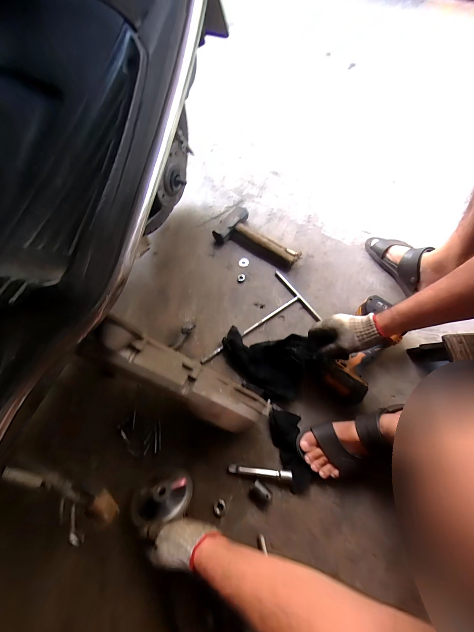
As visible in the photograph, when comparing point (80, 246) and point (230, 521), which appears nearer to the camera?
point (80, 246)

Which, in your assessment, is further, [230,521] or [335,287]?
[335,287]

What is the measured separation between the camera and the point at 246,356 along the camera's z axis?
1.938 ft

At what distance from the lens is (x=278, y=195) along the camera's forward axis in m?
0.901

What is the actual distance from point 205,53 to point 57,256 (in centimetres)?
84.8

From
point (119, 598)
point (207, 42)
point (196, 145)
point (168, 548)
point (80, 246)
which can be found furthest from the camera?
point (196, 145)

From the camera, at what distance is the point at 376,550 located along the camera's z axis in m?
0.459

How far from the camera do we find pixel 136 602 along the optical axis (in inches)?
17.72

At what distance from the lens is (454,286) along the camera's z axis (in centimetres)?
36.0

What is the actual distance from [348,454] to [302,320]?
0.311 metres

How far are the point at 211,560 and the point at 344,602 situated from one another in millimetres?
166

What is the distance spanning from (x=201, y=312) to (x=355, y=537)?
1.869 ft

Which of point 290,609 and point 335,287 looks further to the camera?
point 335,287

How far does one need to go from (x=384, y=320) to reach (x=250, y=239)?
451mm

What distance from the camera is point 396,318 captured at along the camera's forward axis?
410 millimetres

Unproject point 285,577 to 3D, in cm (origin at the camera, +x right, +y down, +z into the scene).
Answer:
(5.7, 30.2, 29.1)

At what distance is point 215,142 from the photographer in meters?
1.142

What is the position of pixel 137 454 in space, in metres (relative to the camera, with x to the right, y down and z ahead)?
(-0.211, 0.295, 0.540)

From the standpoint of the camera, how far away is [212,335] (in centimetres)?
65.2

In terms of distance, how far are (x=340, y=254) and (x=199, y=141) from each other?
2.863 ft

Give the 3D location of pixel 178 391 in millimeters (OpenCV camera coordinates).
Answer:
(-90, 118, 392)

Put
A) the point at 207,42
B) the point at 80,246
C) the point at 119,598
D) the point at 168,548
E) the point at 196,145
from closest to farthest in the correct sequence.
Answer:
1. the point at 80,246
2. the point at 168,548
3. the point at 119,598
4. the point at 207,42
5. the point at 196,145

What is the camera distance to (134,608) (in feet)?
1.455
